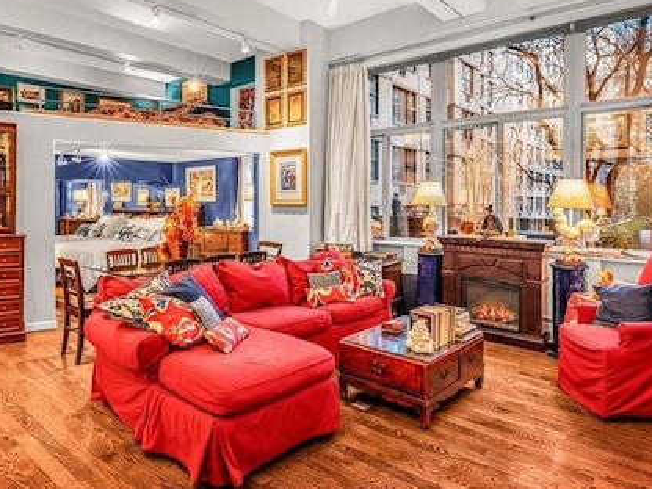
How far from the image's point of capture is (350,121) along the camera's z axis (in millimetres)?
6276

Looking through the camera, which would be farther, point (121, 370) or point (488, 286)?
point (488, 286)

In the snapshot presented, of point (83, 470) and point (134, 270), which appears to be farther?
point (134, 270)

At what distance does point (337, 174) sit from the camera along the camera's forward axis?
6427 millimetres

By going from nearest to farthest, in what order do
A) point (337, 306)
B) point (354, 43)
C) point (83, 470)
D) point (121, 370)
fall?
point (83, 470)
point (121, 370)
point (337, 306)
point (354, 43)

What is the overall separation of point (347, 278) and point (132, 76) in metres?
6.67

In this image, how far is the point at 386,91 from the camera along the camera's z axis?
6.54 metres

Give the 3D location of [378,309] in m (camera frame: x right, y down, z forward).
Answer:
(0.46, 0.58, 4.53)

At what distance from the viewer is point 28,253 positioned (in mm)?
5060

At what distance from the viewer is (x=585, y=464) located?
9.20 feet

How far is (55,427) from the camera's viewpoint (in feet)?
9.90

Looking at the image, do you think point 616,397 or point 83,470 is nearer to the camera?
point 83,470

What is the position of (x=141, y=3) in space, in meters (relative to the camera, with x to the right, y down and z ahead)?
(-1.92, -2.50, 4.82)

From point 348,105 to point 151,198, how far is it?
615 cm

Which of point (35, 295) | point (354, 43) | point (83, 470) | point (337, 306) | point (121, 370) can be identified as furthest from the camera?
point (354, 43)

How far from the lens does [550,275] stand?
16.9 feet

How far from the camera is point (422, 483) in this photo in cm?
257

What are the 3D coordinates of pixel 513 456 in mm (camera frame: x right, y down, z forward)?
(1017, 1156, 2858)

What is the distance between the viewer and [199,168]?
9442 mm

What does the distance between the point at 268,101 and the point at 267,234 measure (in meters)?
1.95

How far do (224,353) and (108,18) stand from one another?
533 cm

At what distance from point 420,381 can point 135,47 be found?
20.7ft

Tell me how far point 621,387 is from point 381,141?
13.7 ft
